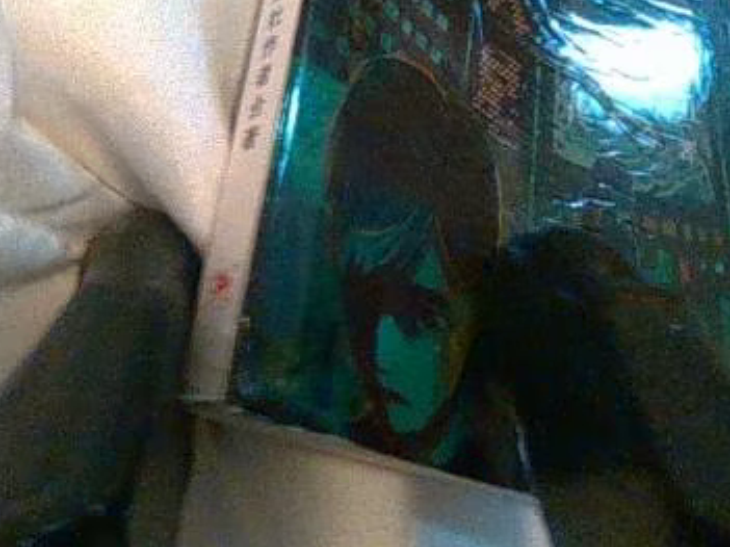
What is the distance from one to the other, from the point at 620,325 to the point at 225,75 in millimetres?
49

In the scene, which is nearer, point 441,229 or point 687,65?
point 441,229

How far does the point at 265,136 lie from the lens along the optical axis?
0.09m

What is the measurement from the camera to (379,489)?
3.85 inches

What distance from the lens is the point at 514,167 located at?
10.8 cm

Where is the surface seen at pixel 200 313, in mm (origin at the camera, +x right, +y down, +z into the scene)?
(-16, 4, 81)

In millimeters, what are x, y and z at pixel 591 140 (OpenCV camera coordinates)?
(31, -18, 116)

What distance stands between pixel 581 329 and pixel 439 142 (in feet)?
0.11

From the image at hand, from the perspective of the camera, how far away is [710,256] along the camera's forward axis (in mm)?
121

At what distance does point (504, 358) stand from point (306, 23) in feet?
0.14

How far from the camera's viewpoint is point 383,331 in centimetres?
8.9

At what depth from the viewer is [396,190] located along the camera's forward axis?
3.69 inches

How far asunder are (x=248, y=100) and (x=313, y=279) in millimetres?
21

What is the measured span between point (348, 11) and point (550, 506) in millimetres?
59

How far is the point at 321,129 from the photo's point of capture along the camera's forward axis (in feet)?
0.29

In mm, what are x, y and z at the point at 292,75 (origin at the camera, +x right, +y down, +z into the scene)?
(-8, -21, 88)

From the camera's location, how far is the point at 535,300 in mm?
86

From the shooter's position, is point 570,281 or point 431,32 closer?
point 570,281

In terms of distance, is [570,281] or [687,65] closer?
[570,281]

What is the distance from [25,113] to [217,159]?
0.84 inches

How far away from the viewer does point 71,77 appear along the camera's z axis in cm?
8.4
